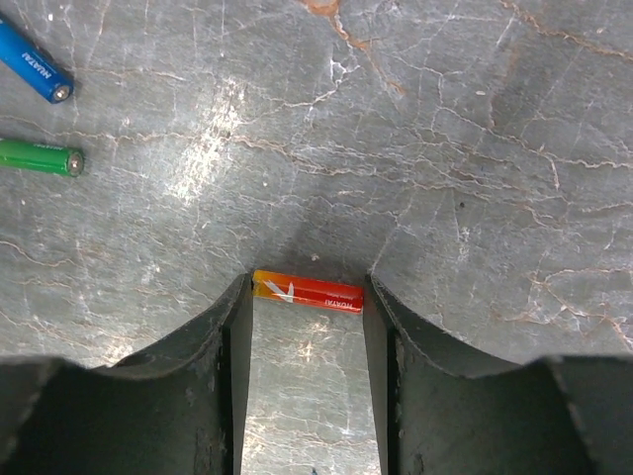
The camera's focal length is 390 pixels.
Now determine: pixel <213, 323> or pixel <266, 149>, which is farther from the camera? pixel <266, 149>
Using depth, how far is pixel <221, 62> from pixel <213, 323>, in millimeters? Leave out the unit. 90
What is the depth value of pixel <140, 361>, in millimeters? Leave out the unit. 74
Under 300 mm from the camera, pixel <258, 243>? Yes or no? Yes
